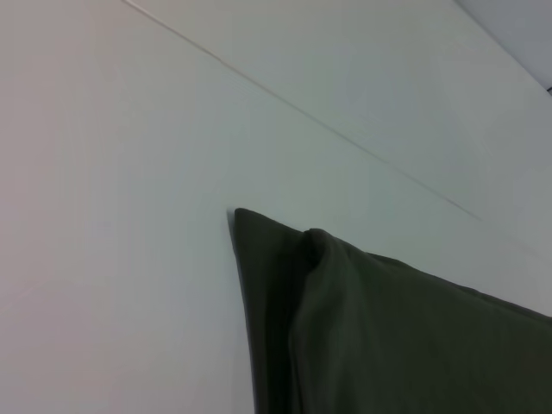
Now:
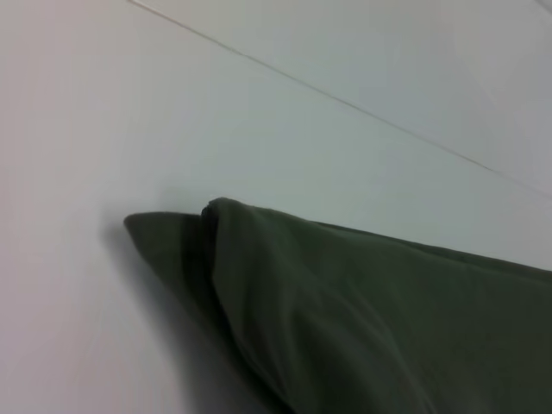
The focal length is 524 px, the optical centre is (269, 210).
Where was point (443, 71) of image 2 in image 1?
[428, 115]
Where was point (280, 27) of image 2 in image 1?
[281, 55]
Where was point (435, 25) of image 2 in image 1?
[422, 72]
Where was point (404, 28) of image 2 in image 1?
[394, 71]
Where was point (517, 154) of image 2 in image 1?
[492, 201]
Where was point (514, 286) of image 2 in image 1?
[484, 324]
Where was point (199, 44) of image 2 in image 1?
[205, 60]
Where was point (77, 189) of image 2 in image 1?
[79, 181]
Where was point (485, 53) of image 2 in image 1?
[467, 104]
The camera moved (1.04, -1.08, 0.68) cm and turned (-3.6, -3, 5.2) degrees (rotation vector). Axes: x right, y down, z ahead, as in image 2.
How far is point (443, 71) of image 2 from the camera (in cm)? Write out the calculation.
Same point in image 1: (428, 115)
Lens distortion: small
With the camera's turn undone = (428, 115) rotated by (3.6, 3, -5.2) degrees = (450, 63)
Disparity in y = 63 - 71 = -8 px, too small to triangulate
Depth: about 56.3 cm
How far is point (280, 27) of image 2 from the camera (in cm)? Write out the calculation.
Same point in image 1: (281, 55)
Lens distortion: small
With the camera's turn undone = (281, 55) rotated by (3.6, 3, -5.2) degrees = (293, 16)
Disparity in x = 293 - 280 = 13 px
Pixels from centre = 293 - 269 = 24 px
Depth = (focal length * move right - pixels from centre * move ahead) / disparity = (524 * 1.04 - 24 * 0.68) / 13 = (544.96 - 16.32) / 13 = 528.64 / 13 = 40.7 cm
